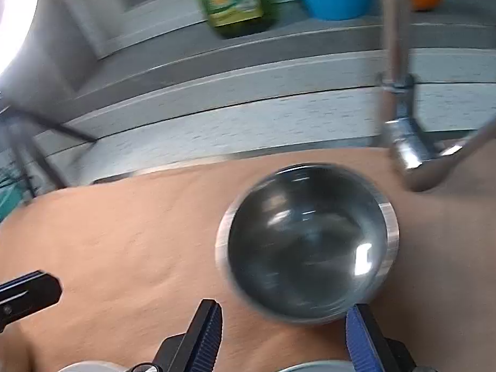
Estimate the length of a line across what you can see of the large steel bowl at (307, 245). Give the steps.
True span ~ 10.8 cm
Edge pixels: (245, 298), (376, 188)
Span in the image = sqrt((376 - 245)**2 + (298 - 188)**2) = 171 px
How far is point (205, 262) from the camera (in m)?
0.278
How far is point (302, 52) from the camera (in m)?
0.370
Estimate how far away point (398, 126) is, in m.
0.262
